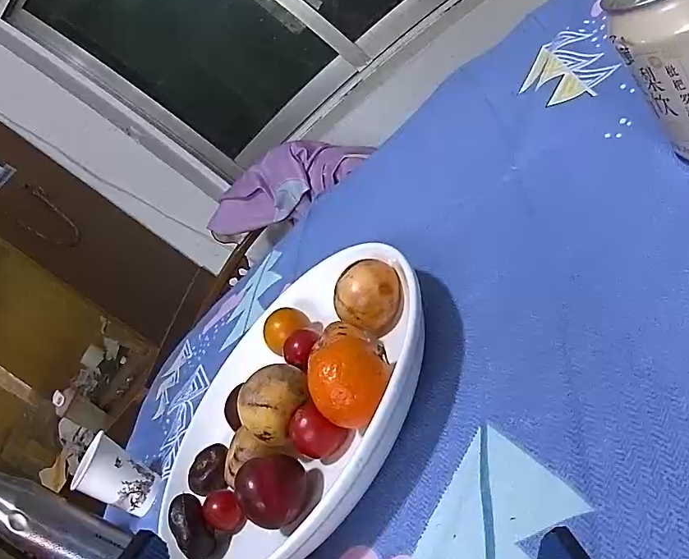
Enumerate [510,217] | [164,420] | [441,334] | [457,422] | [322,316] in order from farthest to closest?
[164,420] > [322,316] > [510,217] > [441,334] > [457,422]

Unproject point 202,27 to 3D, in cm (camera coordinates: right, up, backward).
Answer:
(-42.5, 79.8, -138.2)

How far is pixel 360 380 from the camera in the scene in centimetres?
23.8

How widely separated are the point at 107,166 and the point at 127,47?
0.403 metres

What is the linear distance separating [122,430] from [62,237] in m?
0.568

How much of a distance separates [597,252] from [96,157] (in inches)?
61.27

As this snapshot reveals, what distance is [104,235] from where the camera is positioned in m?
1.398

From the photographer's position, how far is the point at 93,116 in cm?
137.1

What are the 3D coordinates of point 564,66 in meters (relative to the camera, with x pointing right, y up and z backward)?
(0.177, 0.188, -0.370)

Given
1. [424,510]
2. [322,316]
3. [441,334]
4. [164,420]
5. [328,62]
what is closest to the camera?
[424,510]

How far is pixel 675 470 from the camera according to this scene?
0.131 metres

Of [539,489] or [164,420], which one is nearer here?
[539,489]

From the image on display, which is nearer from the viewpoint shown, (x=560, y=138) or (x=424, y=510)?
(x=424, y=510)

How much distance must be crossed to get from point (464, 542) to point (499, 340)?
103 millimetres

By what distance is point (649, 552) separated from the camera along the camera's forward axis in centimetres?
11.8

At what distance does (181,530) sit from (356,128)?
126.5 cm

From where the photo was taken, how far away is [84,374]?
5.744ft

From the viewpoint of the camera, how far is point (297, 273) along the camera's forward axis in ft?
1.712

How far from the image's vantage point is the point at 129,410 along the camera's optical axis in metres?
1.221

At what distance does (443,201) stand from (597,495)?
0.898 ft

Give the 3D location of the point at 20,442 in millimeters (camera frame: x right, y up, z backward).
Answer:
(-1350, -593, -1701)

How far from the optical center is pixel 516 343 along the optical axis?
231 millimetres

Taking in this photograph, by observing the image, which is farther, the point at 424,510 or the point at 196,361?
the point at 196,361
